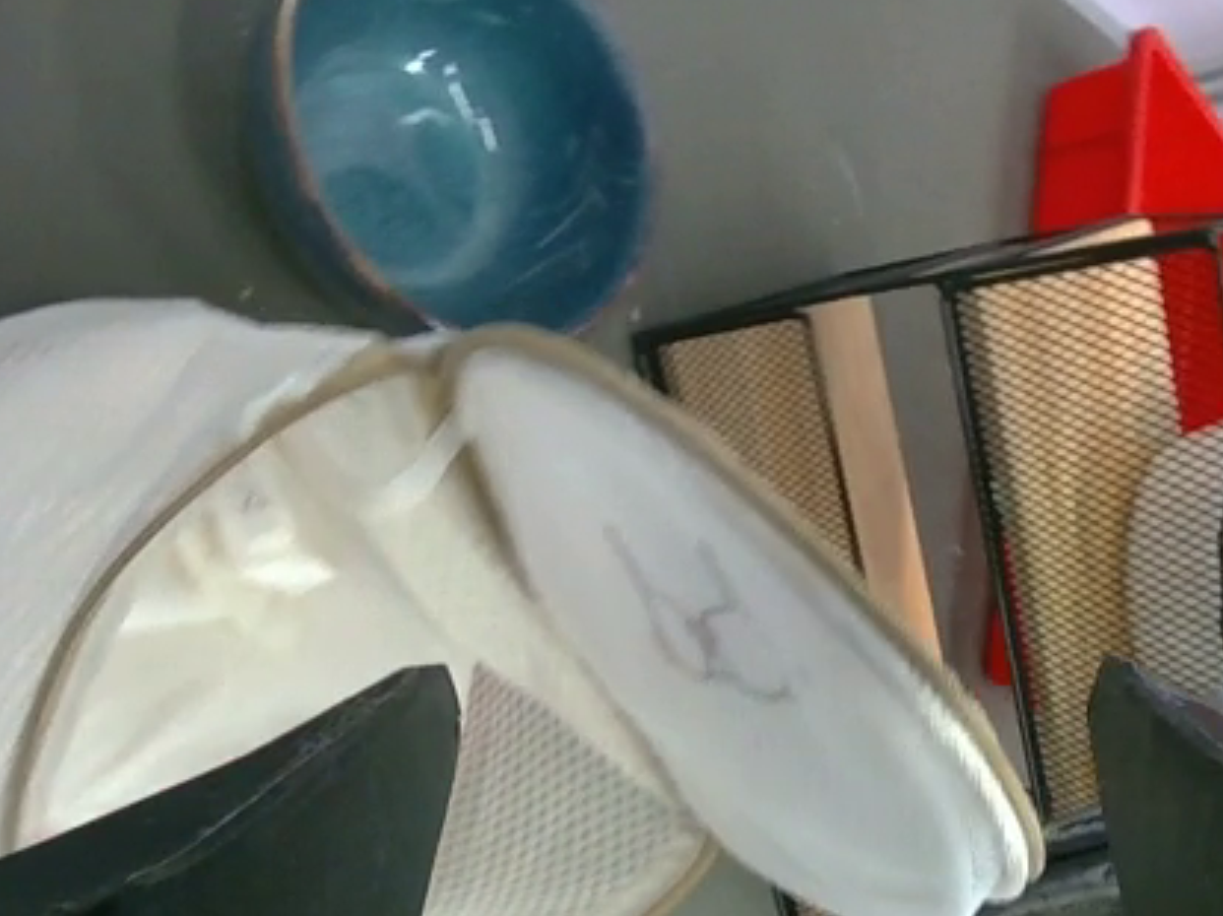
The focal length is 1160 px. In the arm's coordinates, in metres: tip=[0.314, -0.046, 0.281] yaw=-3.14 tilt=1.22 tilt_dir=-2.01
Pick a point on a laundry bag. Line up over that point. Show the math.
Laundry bag: pixel (116, 536)
Spot straight below the gripper: (67, 701)
Gap right in the picture ≈ -0.024 m, after correcting for the viewing angle (in raw pixels, the point is right of the landing spot)
Gap up in the picture ≈ 0.035 m
Picture right, in the arm's axes = (cos(yaw), sin(yaw)) = (cos(-3.14), sin(-3.14)) = (-1.000, -0.002)
Picture up, in the arm's axes = (-sin(yaw), cos(yaw)) = (0.002, -1.000)
Move = gap right × picture right + gap up × picture up = -0.024 × (-1.000, -0.002) + 0.035 × (0.002, -1.000) = (0.024, -0.035) m
Goal = tip + move = (0.314, -0.046) + (0.024, -0.035) = (0.338, -0.081) m
Distance to move = √(0.024² + (-0.035)²) = 0.042 m
Lined up before the move (within 0.02 m)? 0.042 ≥ 0.02, so no
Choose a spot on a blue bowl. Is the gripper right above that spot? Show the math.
Blue bowl: pixel (444, 131)
Spot straight below the gripper: (67, 701)
Gap right in the picture ≈ 0.101 m
Gap up in the picture ≈ 0.204 m
Picture right, in the arm's axes = (cos(yaw), sin(yaw)) = (cos(-3.14), sin(-3.14)) = (-1.000, -0.002)
Picture up, in the arm's axes = (-sin(yaw), cos(yaw)) = (0.002, -1.000)
Move = gap right × picture right + gap up × picture up = 0.101 × (-1.000, -0.002) + 0.204 × (0.002, -1.000) = (-0.101, -0.204) m
Goal = tip + move = (0.314, -0.046) + (-0.101, -0.204) = (0.213, -0.250) m
Distance to move = √((-0.101)² + (-0.204)²) = 0.228 m
Lined up (within 0.02 m)? 0.228 ≥ 0.02, so no
